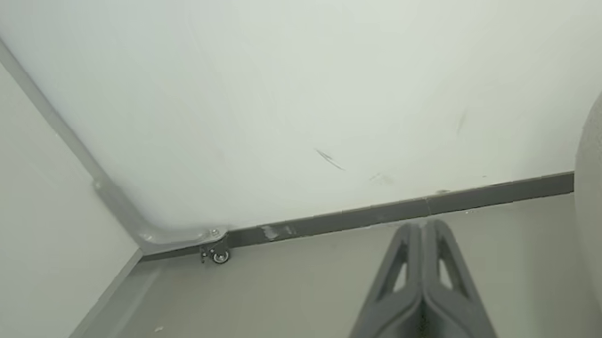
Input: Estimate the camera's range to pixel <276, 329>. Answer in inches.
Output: 31.1 inches.
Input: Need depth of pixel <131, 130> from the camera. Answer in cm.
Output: 98.5 centimeters.
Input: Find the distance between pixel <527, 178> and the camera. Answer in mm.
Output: 769 millimeters.
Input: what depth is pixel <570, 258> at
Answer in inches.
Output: 24.9 inches.
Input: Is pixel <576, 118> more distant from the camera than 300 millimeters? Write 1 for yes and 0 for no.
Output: 1
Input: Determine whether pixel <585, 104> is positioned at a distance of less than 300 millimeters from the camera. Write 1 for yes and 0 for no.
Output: 0
